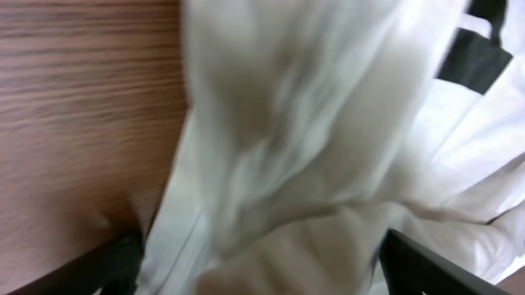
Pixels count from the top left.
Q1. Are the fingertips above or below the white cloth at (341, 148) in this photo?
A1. below

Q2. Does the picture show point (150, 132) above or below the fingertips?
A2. above

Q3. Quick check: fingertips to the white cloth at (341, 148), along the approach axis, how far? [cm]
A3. 3.9

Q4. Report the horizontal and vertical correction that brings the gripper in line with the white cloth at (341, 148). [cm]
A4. right 3.7, up 1.8

